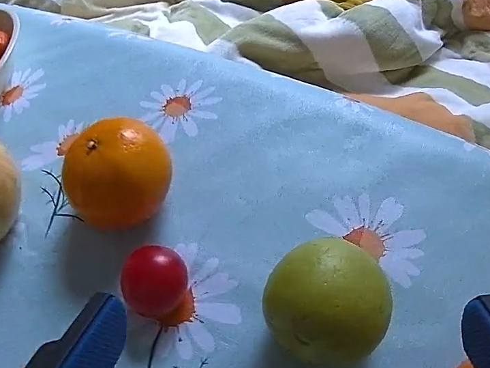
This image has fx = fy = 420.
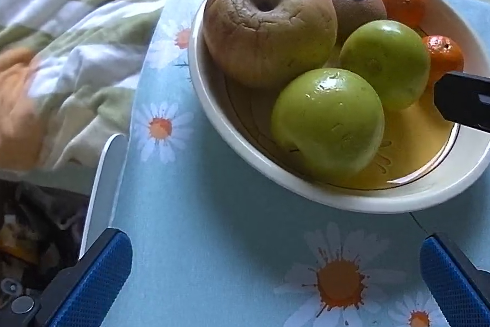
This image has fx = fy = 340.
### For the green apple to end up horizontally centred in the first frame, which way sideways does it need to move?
Left.

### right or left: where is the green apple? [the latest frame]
Right.

